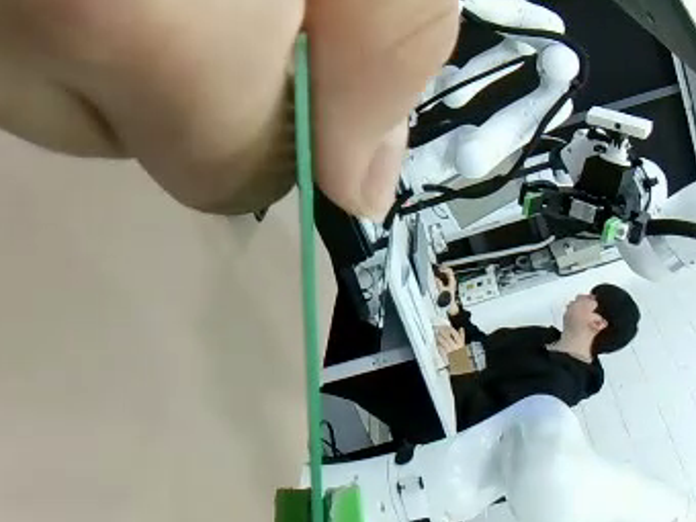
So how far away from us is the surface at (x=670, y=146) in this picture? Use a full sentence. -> The distance from the camera to the surface at (x=670, y=146) is 4.73 m.
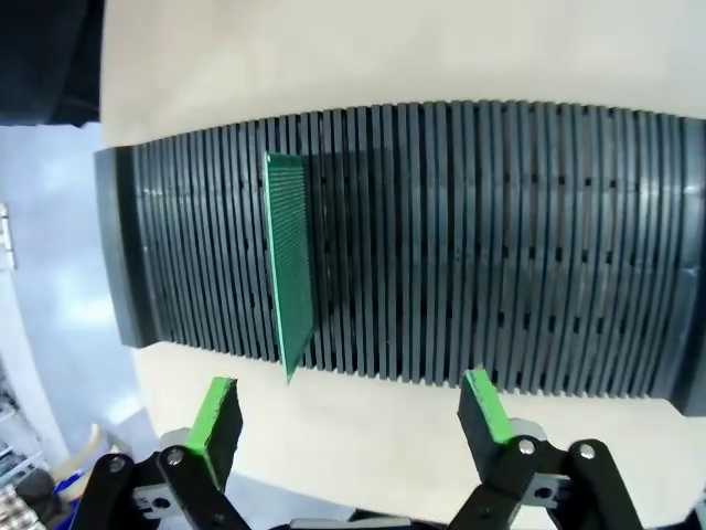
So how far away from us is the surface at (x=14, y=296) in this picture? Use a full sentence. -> The distance from the camera to the surface at (x=14, y=296) is 2.23 m.
